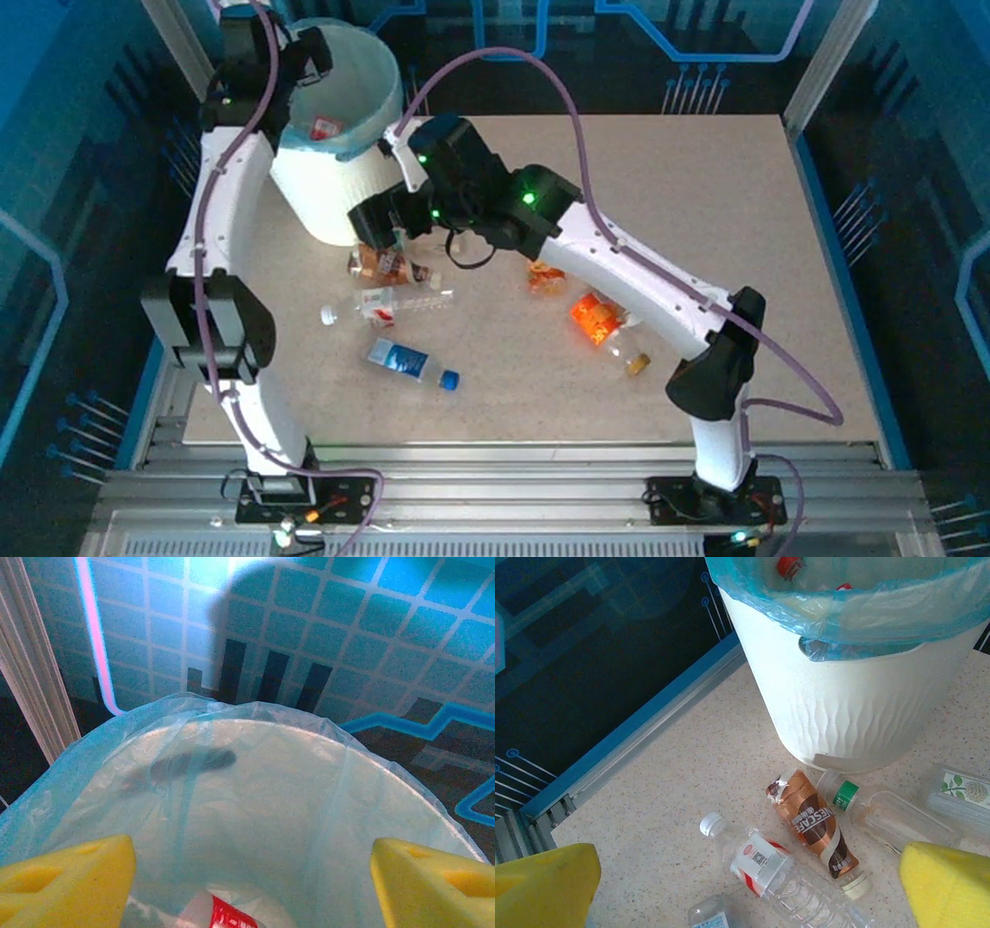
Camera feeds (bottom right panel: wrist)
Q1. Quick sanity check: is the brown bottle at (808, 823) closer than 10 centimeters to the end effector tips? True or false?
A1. false

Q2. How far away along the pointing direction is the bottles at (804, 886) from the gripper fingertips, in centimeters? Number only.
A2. 17.0

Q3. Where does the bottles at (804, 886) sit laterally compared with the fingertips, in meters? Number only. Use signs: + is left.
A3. -0.067

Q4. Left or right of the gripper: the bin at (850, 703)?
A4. right

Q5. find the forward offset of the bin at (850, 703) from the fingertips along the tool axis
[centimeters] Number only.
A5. 18.7

